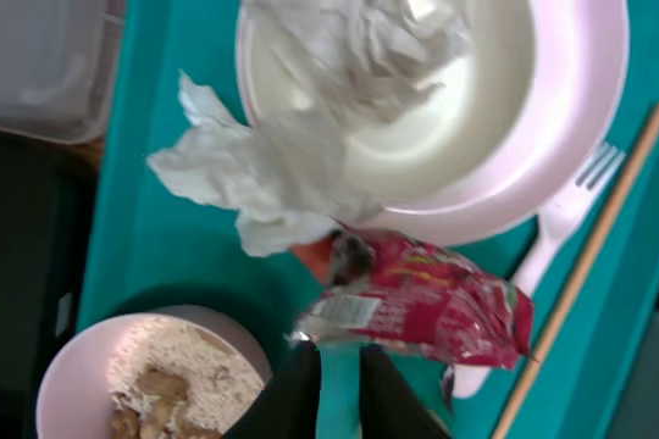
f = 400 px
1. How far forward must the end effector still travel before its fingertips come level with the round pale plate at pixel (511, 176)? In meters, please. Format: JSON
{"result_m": 0.127}
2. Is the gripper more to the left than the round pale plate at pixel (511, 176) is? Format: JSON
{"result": true}
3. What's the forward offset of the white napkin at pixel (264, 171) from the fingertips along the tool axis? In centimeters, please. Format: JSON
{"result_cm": 6.8}
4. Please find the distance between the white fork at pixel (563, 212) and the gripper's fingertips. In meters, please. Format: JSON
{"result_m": 0.173}
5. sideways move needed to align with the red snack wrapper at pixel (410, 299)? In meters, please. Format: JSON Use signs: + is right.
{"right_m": 0.026}
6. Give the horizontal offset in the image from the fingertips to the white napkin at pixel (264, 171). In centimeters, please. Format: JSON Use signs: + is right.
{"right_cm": -2.7}
